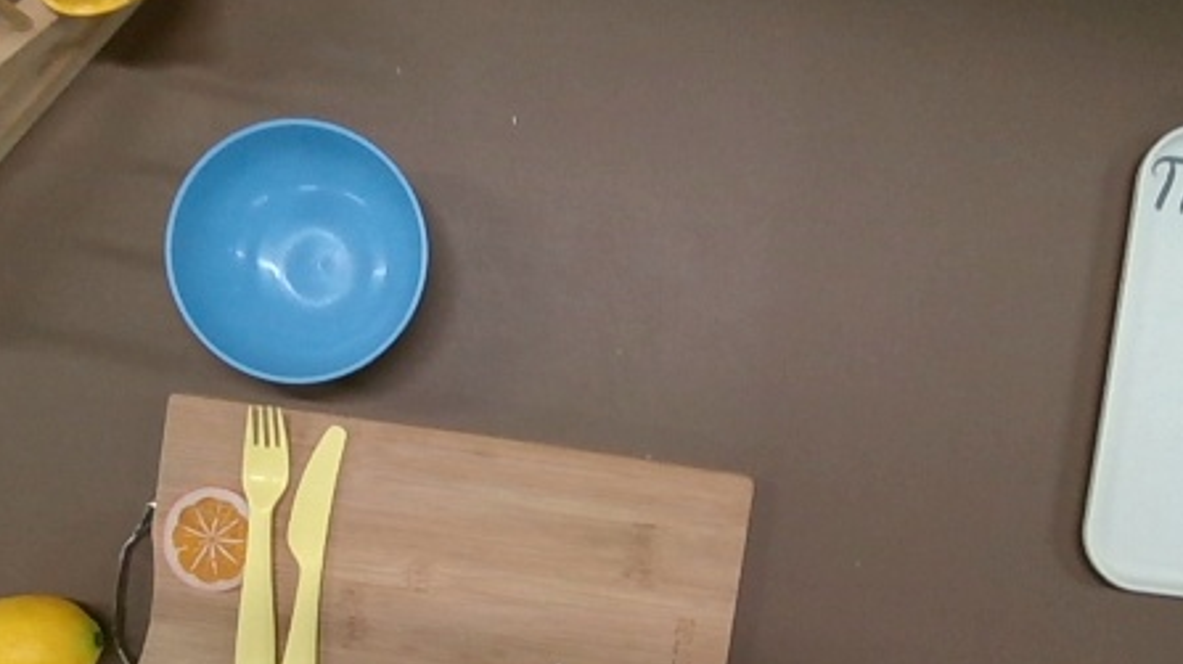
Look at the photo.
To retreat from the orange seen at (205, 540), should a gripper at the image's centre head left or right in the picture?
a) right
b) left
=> a
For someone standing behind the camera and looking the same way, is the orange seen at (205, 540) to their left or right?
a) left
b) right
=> a
